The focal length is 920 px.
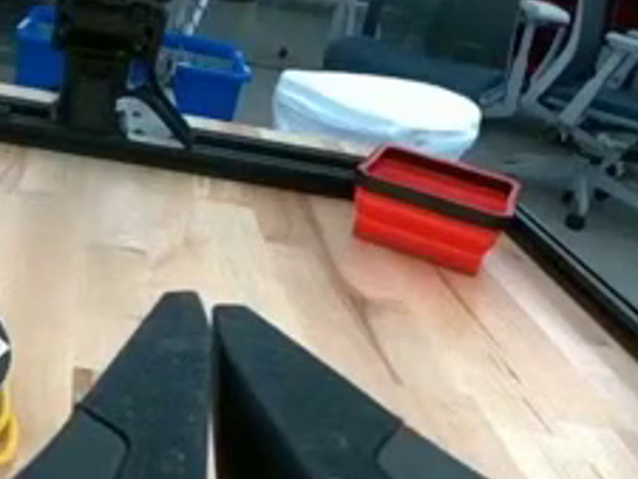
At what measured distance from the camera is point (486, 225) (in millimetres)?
689

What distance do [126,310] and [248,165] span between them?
285 millimetres

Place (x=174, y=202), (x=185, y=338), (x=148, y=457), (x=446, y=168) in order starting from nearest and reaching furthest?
1. (x=148, y=457)
2. (x=185, y=338)
3. (x=174, y=202)
4. (x=446, y=168)

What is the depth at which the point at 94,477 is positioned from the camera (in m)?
0.064

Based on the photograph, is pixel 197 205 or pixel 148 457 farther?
pixel 197 205

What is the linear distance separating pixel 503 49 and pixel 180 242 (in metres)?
2.614

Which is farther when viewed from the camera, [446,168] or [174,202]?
[446,168]

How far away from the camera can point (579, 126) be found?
373.7 cm

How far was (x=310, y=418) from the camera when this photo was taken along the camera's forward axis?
3.06 inches

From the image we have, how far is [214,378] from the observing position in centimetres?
8.7

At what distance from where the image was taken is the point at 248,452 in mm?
85

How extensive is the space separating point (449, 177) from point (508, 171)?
313.1cm

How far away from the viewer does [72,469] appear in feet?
0.210

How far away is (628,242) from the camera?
3666 millimetres

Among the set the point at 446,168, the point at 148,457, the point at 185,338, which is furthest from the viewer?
the point at 446,168

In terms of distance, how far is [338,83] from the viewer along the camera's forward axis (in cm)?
202.1

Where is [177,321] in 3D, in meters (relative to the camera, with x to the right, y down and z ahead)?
(-0.015, 0.009, 0.099)

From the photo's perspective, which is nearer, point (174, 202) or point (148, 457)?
point (148, 457)

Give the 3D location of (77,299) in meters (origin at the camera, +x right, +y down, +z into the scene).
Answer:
(-0.136, 0.034, 0.507)

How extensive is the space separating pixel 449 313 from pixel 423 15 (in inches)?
107.31

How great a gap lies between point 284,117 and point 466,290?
51.64 inches

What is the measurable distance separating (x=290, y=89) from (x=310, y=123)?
91mm

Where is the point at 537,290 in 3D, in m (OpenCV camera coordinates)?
(0.152, 0.035, 0.715)
